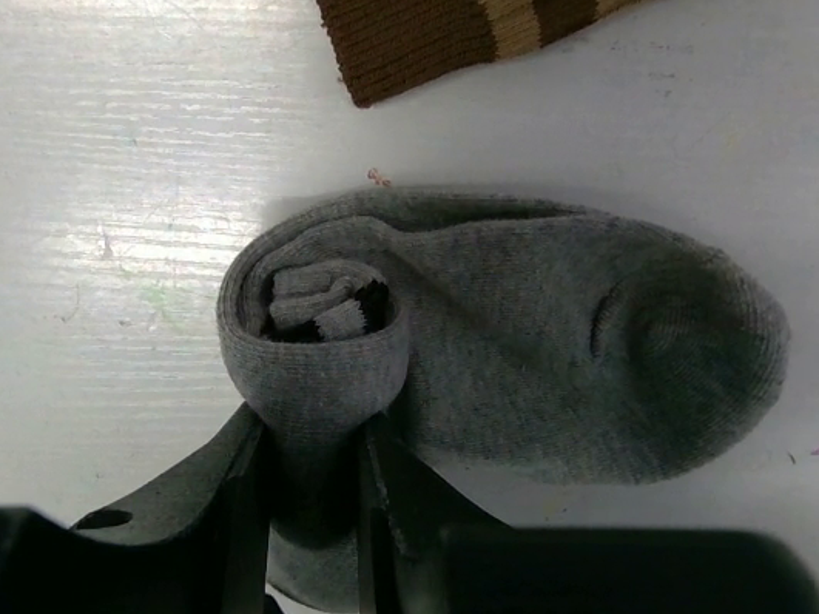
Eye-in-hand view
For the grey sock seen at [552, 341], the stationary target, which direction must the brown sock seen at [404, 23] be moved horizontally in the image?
right
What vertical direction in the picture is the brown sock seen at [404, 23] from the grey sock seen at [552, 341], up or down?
up
